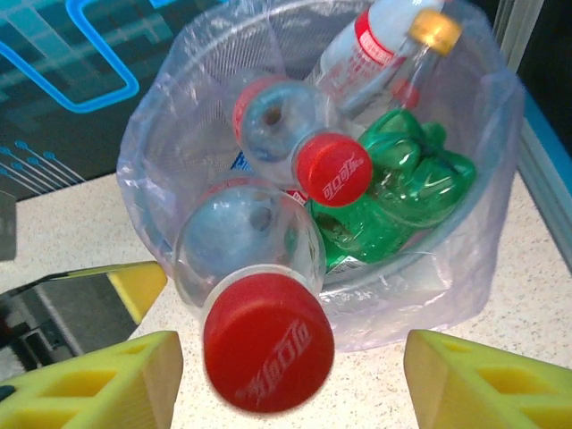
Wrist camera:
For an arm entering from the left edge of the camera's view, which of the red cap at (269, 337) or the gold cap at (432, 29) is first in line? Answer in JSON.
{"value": "the red cap"}
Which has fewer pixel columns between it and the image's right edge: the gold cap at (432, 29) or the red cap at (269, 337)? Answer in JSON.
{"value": "the gold cap"}
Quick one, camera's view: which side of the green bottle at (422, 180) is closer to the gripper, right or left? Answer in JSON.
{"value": "left"}
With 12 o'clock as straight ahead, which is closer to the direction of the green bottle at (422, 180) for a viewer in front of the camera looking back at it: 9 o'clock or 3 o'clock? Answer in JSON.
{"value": "9 o'clock"}
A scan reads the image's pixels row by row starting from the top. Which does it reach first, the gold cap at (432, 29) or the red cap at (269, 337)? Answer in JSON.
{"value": "the gold cap"}
